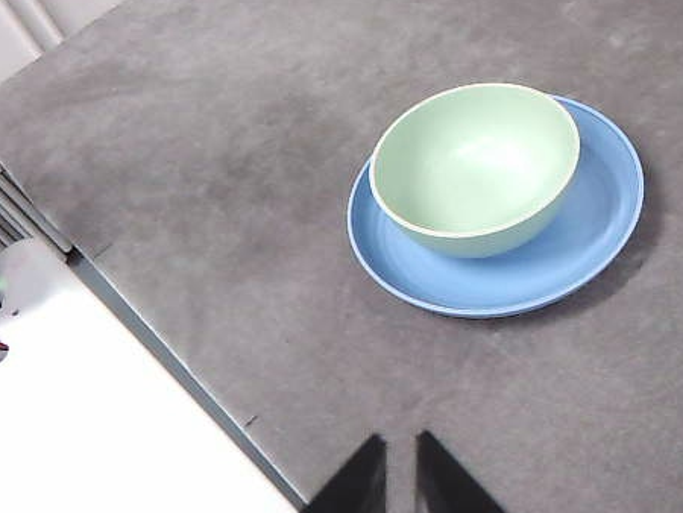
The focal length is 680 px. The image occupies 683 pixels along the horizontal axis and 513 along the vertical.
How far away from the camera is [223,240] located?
53.7 centimetres

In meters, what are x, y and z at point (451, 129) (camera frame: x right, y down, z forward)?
(0.078, -0.090, 0.488)

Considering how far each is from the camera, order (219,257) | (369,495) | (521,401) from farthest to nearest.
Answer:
(219,257)
(521,401)
(369,495)

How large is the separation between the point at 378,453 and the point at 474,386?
0.299 meters

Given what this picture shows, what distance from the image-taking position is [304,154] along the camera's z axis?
57.2 centimetres

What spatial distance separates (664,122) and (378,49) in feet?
0.861

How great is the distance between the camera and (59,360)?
0.508m

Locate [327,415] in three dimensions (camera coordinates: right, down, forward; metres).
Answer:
(-0.009, 0.098, 0.419)

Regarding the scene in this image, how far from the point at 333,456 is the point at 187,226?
0.240 m

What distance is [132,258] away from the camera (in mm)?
551

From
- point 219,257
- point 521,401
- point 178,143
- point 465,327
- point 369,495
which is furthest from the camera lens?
point 178,143

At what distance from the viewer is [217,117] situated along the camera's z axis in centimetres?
63.3

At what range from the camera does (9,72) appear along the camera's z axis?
4.582ft

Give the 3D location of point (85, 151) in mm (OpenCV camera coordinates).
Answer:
(-232, -95, 654)

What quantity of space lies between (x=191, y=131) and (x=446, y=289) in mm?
305

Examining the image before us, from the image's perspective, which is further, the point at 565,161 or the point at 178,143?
the point at 178,143

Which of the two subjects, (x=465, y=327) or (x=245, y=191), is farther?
(x=245, y=191)

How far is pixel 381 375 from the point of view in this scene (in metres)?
0.425

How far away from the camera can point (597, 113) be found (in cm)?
47.1

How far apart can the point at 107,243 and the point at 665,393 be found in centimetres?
42.9

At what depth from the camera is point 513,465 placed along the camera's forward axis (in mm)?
367

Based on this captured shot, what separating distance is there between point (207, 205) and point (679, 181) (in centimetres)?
35.5

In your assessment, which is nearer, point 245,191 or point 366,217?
point 366,217
